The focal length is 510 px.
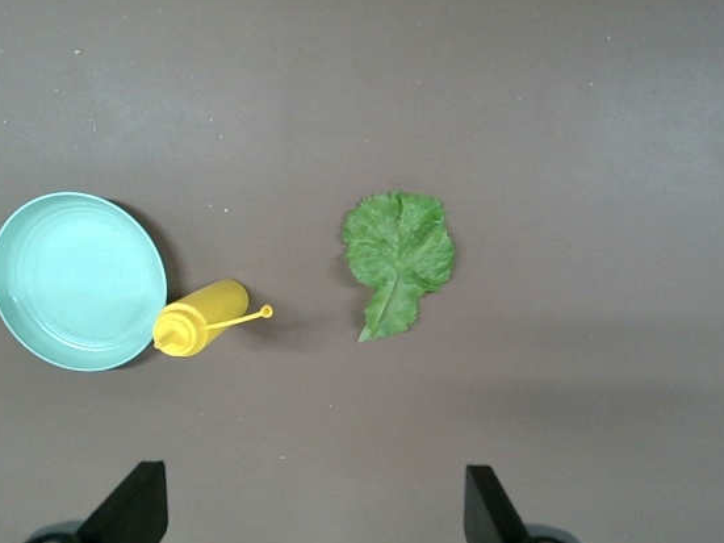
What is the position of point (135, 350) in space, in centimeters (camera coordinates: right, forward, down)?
(-25.2, 55.7, 8.8)

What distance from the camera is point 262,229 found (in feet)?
1.83

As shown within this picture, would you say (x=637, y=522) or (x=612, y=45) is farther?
(x=637, y=522)

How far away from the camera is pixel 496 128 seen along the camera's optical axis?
533 mm

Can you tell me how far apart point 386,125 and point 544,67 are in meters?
0.17

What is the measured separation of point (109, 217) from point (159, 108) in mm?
130

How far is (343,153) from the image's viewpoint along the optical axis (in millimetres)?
542

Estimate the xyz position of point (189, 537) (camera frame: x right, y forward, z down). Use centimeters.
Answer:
(-21.5, 61.6, 33.2)

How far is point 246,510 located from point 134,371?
21.7 cm

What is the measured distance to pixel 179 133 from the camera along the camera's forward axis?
545 mm

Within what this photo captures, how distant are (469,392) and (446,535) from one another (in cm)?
18.5

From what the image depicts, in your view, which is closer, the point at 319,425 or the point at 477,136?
the point at 477,136

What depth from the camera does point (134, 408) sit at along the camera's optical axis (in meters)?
0.59

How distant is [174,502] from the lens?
61.0cm

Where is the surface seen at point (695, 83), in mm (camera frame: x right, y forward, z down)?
(336, 520, -189)

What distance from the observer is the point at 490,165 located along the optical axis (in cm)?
53.9

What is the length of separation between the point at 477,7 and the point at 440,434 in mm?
458

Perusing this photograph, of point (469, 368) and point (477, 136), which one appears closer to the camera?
point (477, 136)

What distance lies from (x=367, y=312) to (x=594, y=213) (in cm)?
26.2

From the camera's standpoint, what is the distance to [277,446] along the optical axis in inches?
23.36

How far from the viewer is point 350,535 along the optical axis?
607 mm
